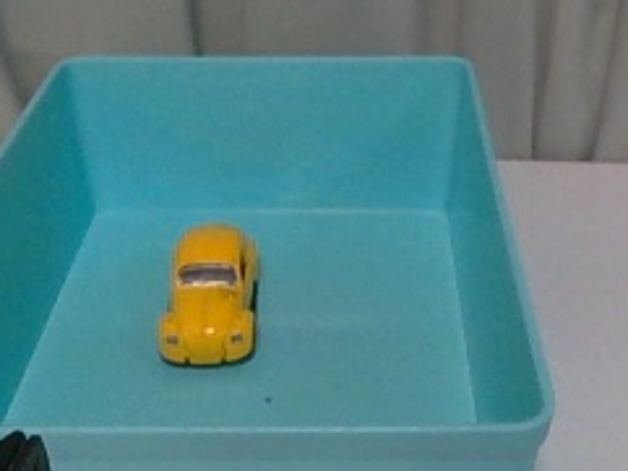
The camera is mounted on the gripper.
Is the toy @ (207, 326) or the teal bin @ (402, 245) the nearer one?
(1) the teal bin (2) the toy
(2)
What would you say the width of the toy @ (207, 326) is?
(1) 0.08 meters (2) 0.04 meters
(2)
